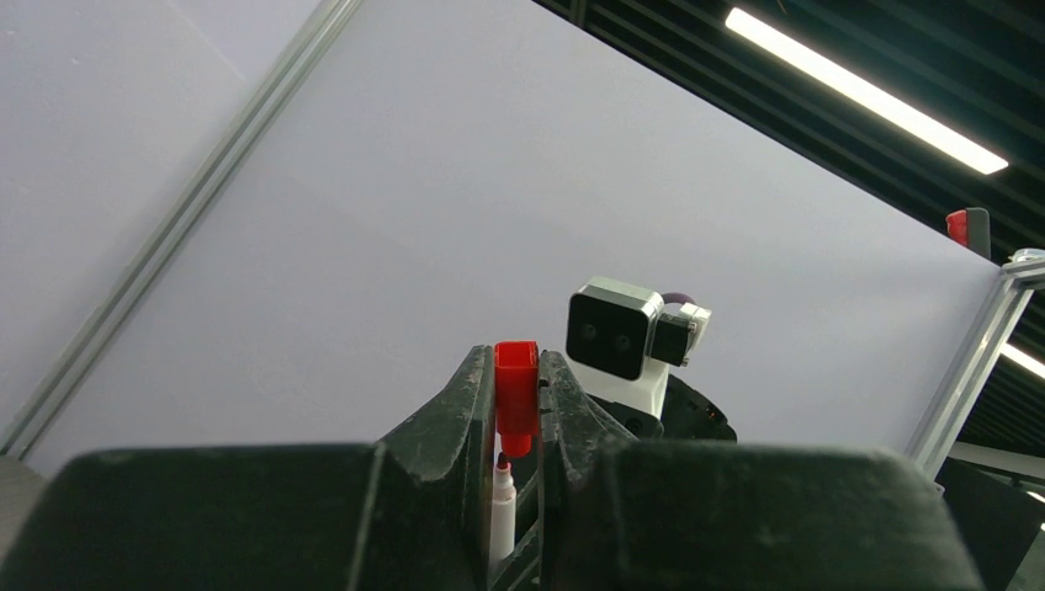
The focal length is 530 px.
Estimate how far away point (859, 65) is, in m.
2.10
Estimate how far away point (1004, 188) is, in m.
2.24
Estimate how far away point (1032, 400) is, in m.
3.07
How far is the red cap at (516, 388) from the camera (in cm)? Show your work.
Real size ~ 3.2 cm
Edge pixels: (515, 341), (518, 455)
Size in the image = sqrt((518 - 515)**2 + (455 - 341)**2) = 114 px
Distance = focal length * real size / size in the image = 530 * 3.2 / 114 = 14.9 cm
